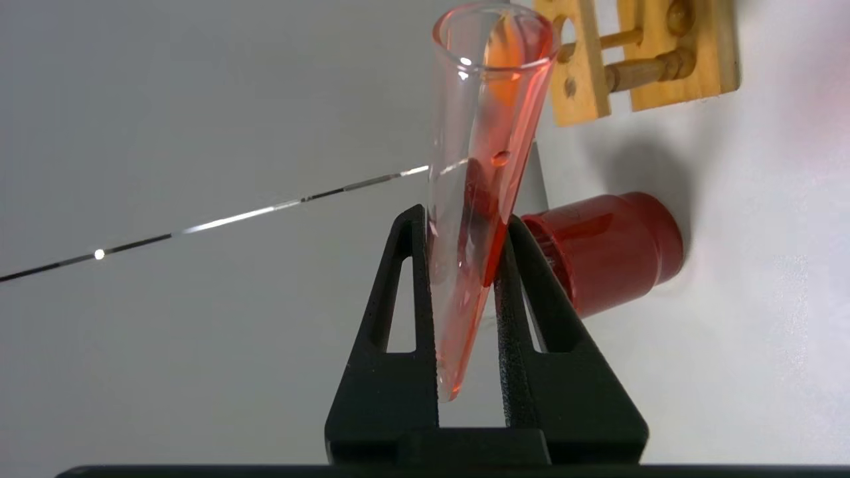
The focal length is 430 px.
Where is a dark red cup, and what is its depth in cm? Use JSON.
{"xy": [609, 236], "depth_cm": 27.3}
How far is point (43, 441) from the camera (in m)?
0.374
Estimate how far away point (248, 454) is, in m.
0.418
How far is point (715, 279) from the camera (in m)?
0.269
